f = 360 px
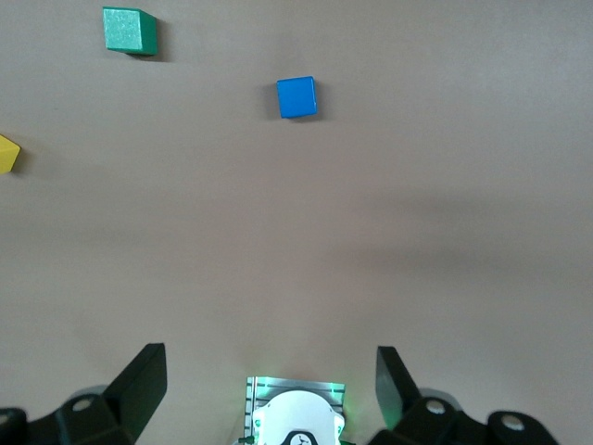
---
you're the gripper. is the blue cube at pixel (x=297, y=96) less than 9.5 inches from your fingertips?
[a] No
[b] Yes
a
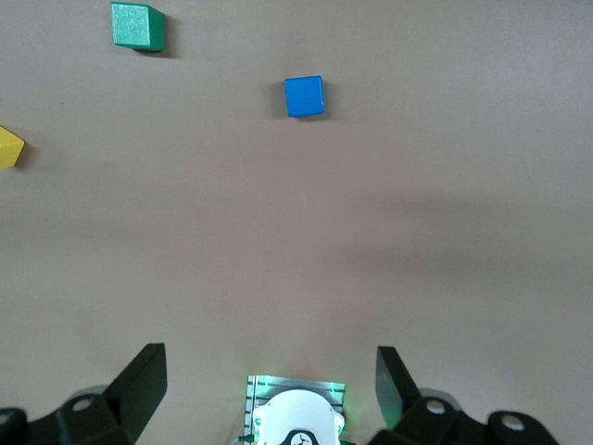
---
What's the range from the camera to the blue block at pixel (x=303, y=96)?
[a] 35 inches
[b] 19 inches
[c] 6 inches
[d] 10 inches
b
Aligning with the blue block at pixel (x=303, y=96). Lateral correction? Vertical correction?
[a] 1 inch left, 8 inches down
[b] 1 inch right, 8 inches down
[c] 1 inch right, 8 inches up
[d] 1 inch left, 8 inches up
c
